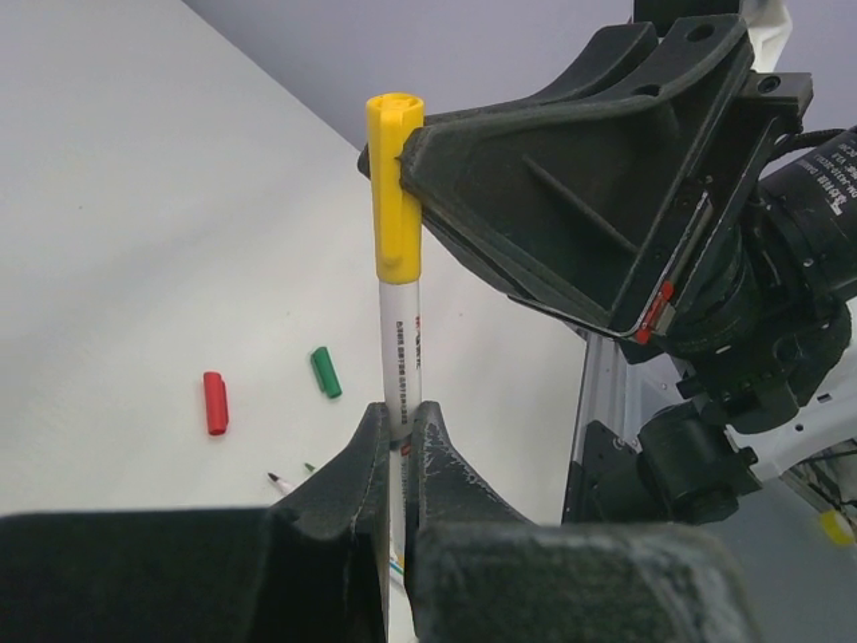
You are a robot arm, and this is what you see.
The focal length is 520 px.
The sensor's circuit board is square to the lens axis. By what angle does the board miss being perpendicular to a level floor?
around 36 deg
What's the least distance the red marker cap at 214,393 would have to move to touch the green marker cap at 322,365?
around 7.6 centimeters
